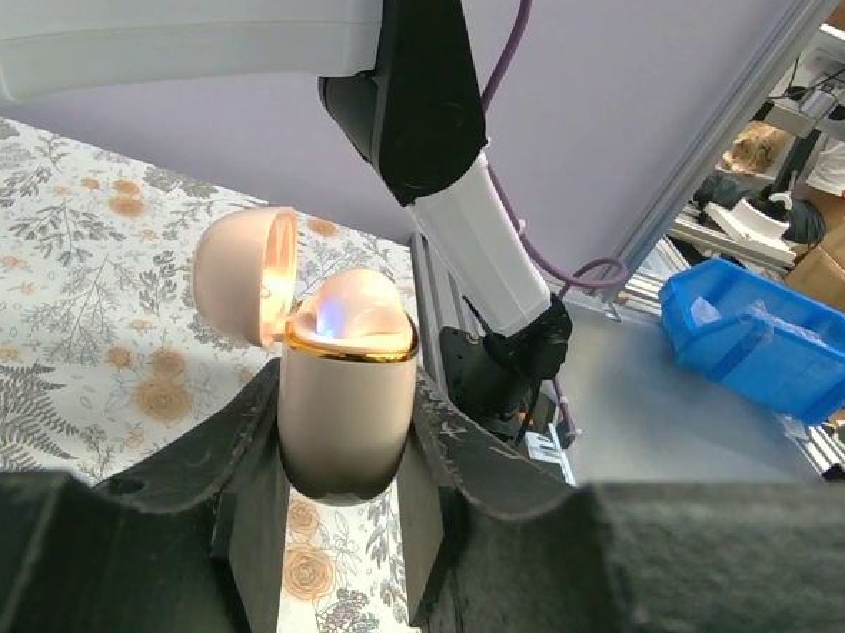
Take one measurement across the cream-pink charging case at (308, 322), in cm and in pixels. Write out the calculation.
Real size ≈ 4.8 cm
Opposite edges: (247, 210), (392, 475)
Size in pixels = sqrt((392 - 247)^2 + (475 - 210)^2) = 302 px
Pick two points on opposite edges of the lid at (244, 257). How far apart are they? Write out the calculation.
Real size ≈ 2.1 cm
Opposite edges: (239, 337), (247, 211)
Size in pixels = sqrt((247 - 239)^2 + (337 - 211)^2) = 126 px
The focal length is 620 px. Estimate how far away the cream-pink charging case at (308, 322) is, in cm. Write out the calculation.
Distance = focal length * real size / size in pixels = 620 * 4.8 / 302 = 9.9 cm
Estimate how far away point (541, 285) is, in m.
0.474
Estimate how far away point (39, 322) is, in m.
0.503
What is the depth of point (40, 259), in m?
0.563
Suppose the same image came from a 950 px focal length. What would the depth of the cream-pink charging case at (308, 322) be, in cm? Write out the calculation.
Distance = focal length * real size / size in pixels = 950 * 4.8 / 302 = 15.1 cm
